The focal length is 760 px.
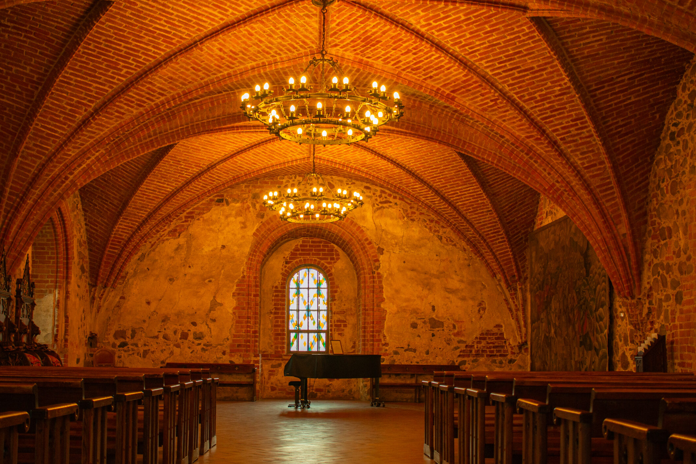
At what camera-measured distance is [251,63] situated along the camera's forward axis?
1130 cm

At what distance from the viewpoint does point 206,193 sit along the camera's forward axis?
17.1 metres

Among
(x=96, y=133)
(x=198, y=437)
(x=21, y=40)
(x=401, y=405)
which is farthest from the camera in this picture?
(x=401, y=405)

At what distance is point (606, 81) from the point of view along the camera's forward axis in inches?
415

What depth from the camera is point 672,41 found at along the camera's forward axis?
308 inches

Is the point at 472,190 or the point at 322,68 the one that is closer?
the point at 322,68

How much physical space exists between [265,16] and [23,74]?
11.2 ft

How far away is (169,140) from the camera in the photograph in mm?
12524

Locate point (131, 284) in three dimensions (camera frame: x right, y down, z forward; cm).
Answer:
(-490, 118, 1708)

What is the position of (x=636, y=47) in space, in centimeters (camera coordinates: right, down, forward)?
(376, -240, 997)

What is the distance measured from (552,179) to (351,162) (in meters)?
5.56

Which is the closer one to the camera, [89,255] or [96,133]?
[96,133]

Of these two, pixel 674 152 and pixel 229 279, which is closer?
pixel 674 152

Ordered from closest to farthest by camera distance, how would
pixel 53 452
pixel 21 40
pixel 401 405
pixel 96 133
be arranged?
1. pixel 53 452
2. pixel 21 40
3. pixel 96 133
4. pixel 401 405

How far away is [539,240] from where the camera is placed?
51.2ft

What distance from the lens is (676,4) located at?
23.7 feet

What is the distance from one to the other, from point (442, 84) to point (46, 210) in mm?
6411

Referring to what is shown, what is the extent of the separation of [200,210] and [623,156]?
31.7 ft

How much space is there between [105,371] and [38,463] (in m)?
3.23

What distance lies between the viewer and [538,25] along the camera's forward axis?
9.65 meters

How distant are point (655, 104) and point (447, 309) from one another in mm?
7786

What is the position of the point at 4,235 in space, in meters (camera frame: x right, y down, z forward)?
(-5.09, 0.05, 11.18)

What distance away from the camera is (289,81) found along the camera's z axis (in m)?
8.29
